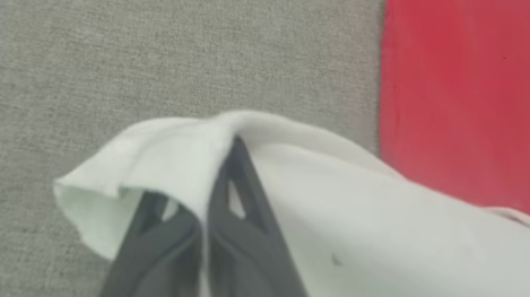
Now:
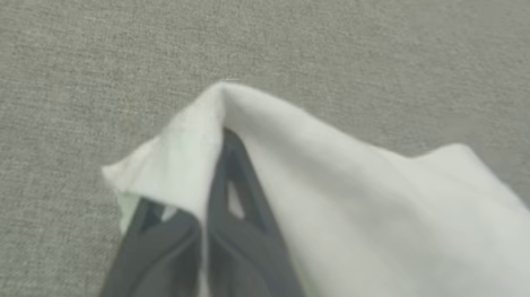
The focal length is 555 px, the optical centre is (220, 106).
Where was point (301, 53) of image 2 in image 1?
[329, 52]
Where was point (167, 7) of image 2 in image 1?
[204, 8]
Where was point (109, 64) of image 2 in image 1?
[152, 60]
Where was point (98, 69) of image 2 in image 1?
[143, 64]
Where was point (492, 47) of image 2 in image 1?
[511, 49]
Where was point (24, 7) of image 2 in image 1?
[73, 7]
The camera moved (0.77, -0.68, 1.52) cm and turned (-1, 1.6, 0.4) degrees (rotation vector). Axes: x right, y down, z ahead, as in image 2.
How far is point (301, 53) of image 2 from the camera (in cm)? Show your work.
Match in image 1: (329, 52)
Lens distortion: small
With the camera's turn undone = (329, 52) rotated by (1, -1.6, -0.4) degrees = (313, 42)
Parallax in x = 313 - 301 = 12 px
Pixels from centre = 313 - 220 = 93 px
Depth = (focal length * move right - pixels from centre * move ahead) / parallax = (555 * 0.77 - 93 * 1.52) / 12 = (427.35 - 141.36) / 12 = 285.99 / 12 = 23.8 cm
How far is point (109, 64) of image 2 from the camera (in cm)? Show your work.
Match in image 1: (152, 60)
Lens distortion: small
With the camera's turn undone = (152, 60) rotated by (1, -1.6, -0.4) degrees = (136, 51)
Parallax in x = 136 - 109 = 27 px
Pixels from centre = 136 - 220 = -84 px
Depth = (focal length * move right - pixels from centre * move ahead) / parallax = (555 * 0.77 - (-84) * 1.52) / 27 = (427.35 - (-127.68)) / 27 = 555.03 / 27 = 20.6 cm
